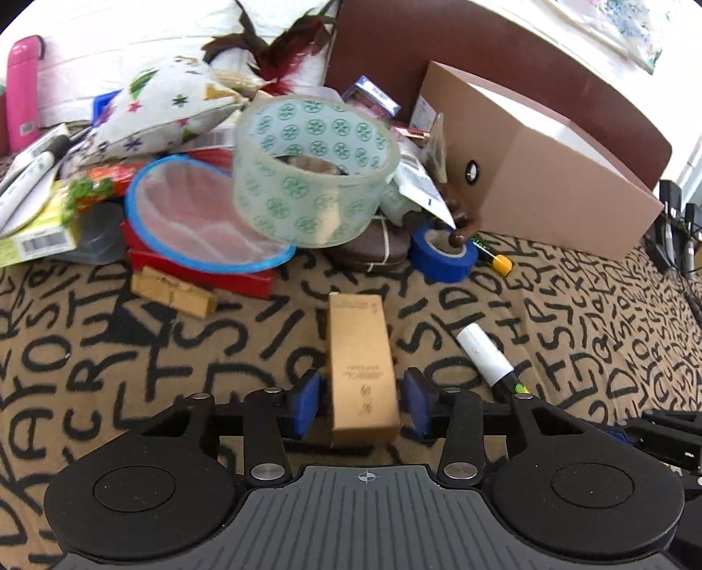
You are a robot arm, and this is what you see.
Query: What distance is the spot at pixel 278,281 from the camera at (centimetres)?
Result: 21.0 cm
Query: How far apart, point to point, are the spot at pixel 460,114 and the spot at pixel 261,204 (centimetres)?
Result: 27.4 cm
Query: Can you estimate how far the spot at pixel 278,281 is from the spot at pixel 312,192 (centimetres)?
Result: 8.3 cm
